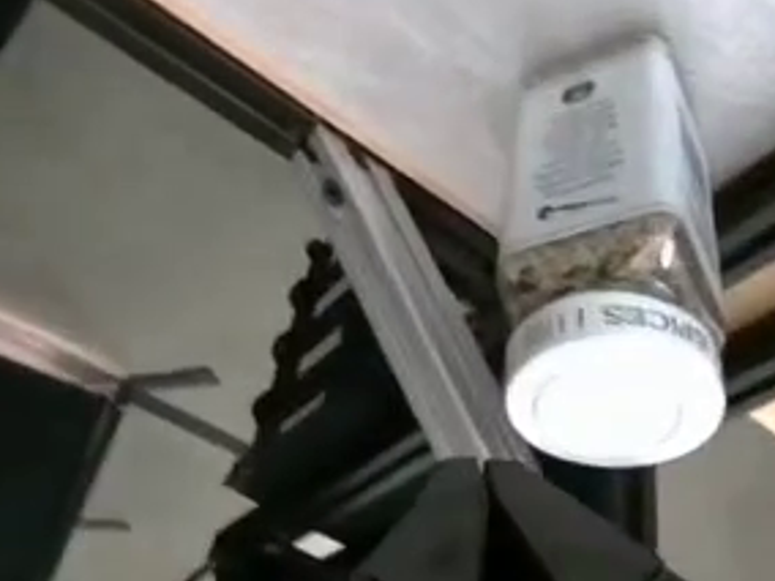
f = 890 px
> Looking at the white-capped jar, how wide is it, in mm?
50 mm
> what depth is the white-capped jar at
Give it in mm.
180 mm
